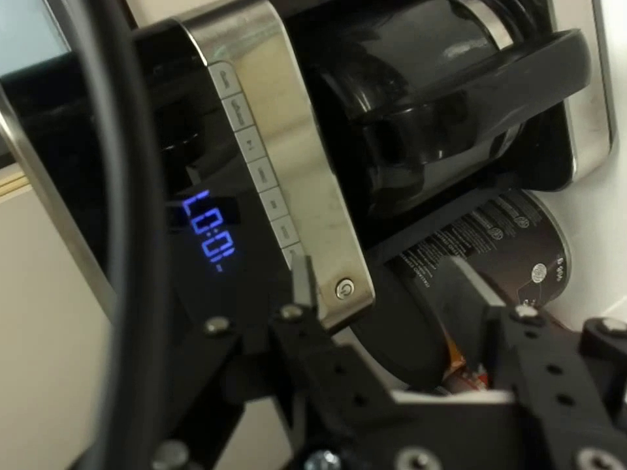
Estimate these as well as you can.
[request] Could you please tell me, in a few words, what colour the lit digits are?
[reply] Bright blue
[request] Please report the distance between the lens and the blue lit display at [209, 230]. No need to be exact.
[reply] ~24 centimetres.
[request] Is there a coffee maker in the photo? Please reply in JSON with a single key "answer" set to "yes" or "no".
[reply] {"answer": "yes"}
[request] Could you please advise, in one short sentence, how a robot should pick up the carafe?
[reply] Grip it firmly by its handle and keep it upright in case it holds hot liquid.
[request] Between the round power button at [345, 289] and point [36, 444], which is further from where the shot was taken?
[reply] Point [36, 444].
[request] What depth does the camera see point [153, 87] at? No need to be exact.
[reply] ~21 centimetres.
